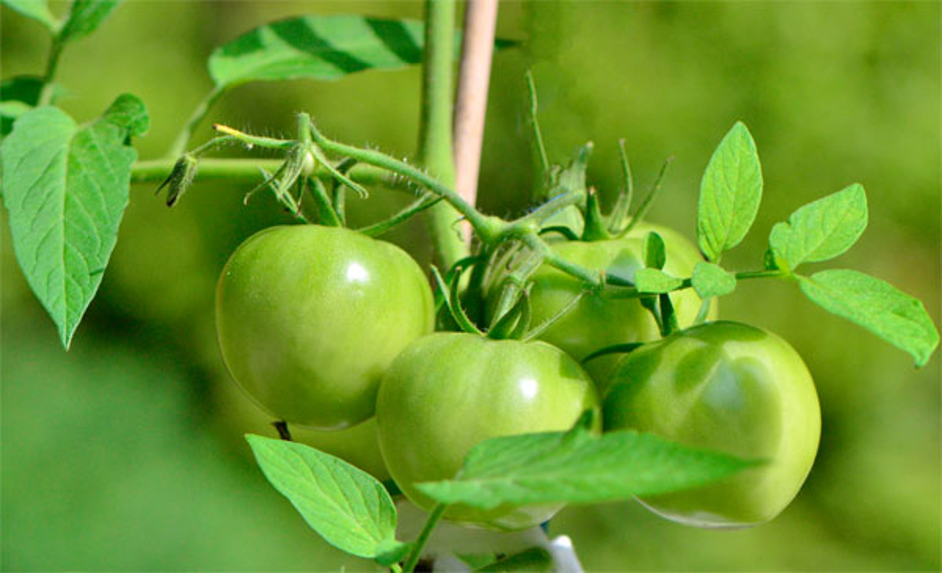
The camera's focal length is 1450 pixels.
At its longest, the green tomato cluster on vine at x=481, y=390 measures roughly eight inches.
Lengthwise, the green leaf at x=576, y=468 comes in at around three inches.
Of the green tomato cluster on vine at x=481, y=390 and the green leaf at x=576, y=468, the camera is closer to the green leaf.
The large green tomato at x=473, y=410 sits seventeen inches from the camera.
